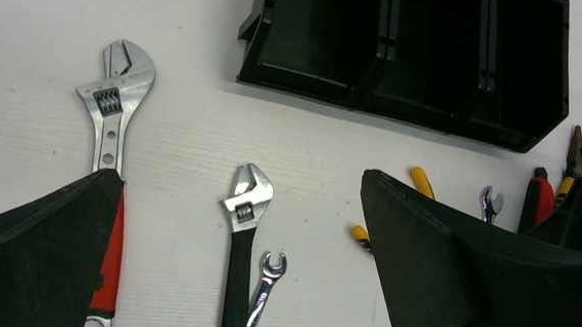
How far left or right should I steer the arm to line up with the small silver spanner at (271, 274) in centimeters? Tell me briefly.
2.1 centimetres to the right or so.

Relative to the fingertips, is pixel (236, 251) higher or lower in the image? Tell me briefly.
Pixel (236, 251) is lower in the image.

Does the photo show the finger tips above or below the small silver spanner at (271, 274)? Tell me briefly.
The finger tips appear above the small silver spanner at (271, 274) in the photo.

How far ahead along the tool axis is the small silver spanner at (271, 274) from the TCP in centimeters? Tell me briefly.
5.1 centimetres along the approach axis.

